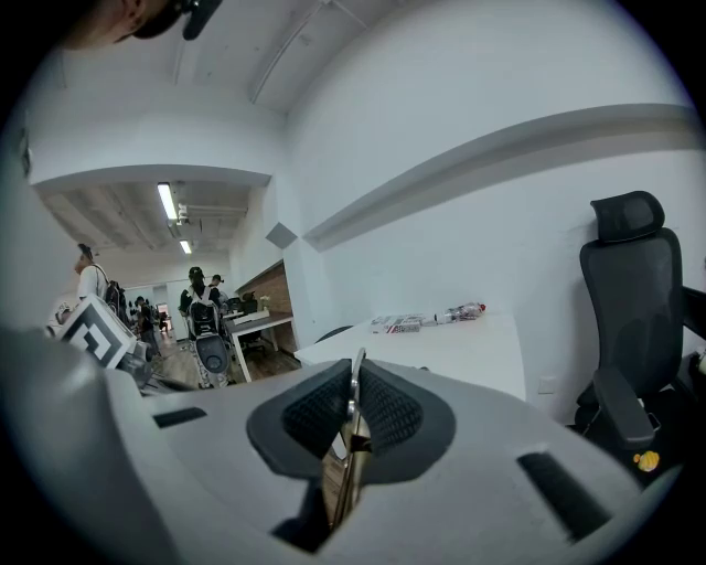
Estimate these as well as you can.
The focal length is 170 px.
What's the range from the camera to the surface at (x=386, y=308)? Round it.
About 105 cm.

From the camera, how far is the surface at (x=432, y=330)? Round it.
About 66 cm.

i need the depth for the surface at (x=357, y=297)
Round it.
About 122 cm.

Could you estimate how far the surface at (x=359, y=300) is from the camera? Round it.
About 122 cm.

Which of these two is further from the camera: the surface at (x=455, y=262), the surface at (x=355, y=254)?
The surface at (x=355, y=254).

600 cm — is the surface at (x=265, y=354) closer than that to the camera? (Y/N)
Y.

